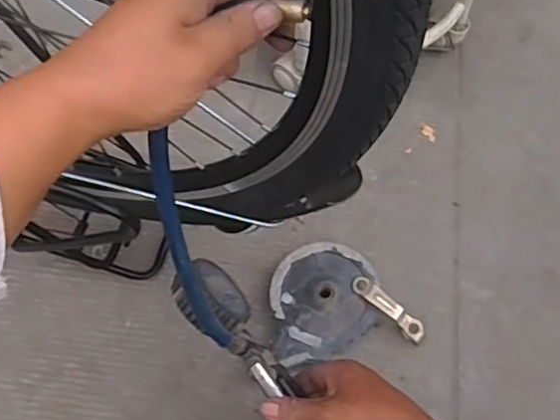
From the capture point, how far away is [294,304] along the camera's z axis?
2.269 ft

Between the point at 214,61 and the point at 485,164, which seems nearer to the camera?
the point at 214,61

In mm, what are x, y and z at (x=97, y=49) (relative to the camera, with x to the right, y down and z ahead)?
(-82, -73, 285)

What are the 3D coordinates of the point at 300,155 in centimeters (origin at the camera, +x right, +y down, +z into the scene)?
(1.5, -3.8, 43.0)

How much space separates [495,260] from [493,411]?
182mm

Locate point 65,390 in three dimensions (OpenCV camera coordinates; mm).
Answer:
(-236, 200, 694)

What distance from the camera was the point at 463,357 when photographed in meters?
0.70

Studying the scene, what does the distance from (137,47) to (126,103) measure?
0.086 ft

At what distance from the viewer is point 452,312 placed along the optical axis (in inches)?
28.24

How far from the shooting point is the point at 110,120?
0.29 m

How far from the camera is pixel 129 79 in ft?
0.94

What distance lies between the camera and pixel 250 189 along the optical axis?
0.51 m

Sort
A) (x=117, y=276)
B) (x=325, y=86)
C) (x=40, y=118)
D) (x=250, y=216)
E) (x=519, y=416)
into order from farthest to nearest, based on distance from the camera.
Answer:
(x=117, y=276) → (x=519, y=416) → (x=250, y=216) → (x=325, y=86) → (x=40, y=118)

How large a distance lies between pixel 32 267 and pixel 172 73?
1.831ft

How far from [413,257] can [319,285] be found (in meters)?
0.13

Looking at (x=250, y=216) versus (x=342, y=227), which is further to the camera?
(x=342, y=227)

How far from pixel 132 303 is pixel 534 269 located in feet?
1.61

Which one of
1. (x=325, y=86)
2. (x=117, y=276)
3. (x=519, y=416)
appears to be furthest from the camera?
(x=117, y=276)

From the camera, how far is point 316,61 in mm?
346

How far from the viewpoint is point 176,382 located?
696mm

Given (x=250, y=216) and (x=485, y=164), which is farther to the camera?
(x=485, y=164)

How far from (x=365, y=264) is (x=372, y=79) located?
1.334ft

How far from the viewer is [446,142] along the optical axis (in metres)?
0.82
